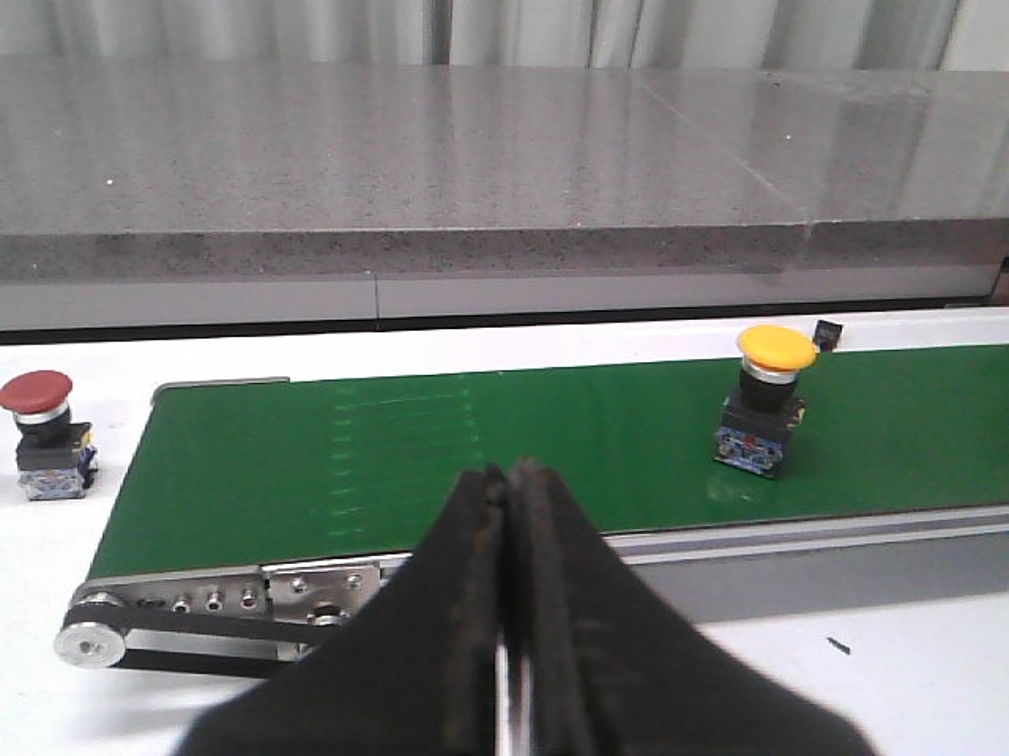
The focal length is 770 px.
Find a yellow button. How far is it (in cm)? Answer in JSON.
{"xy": [776, 347], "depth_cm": 40.2}
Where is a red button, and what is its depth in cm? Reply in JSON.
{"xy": [37, 392], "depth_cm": 44.8}
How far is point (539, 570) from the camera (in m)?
0.086
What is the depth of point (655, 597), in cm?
8.0
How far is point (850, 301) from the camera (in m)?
0.738
